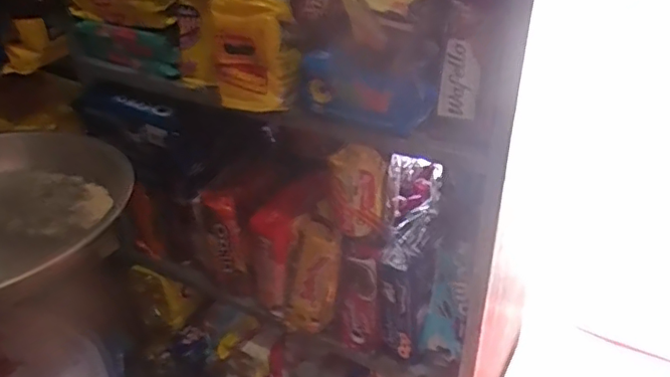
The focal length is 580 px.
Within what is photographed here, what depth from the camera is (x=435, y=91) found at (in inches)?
20.25

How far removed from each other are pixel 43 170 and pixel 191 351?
392 millimetres

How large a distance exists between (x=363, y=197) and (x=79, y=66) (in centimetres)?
46.4

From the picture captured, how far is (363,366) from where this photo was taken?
2.422 feet

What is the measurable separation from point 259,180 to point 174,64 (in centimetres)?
18.4

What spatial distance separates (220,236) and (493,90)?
420 millimetres

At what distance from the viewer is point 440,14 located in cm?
48.6

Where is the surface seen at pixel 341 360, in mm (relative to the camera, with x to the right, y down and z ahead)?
(8, 225, 759)

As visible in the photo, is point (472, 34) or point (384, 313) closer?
point (472, 34)

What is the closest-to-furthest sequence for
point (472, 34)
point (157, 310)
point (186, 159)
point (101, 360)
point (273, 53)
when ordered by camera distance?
point (472, 34)
point (273, 53)
point (101, 360)
point (186, 159)
point (157, 310)

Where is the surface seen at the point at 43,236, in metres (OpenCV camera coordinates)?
(-0.302, 0.050, 0.590)

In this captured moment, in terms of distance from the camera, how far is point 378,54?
1.714 feet

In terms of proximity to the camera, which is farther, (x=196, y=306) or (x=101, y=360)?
(x=196, y=306)

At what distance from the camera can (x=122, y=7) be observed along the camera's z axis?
25.19 inches

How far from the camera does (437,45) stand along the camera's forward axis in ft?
1.632

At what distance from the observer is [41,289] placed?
86.4 centimetres

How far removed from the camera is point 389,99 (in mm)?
517

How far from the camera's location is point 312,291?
0.716 metres

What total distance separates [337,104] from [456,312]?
0.268m

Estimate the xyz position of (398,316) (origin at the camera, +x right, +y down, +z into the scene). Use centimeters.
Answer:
(7.1, 14.3, 65.7)

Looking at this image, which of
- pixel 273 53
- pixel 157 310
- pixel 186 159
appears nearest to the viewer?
pixel 273 53

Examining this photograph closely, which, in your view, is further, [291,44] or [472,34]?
[291,44]

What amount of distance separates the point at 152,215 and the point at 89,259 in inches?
4.72
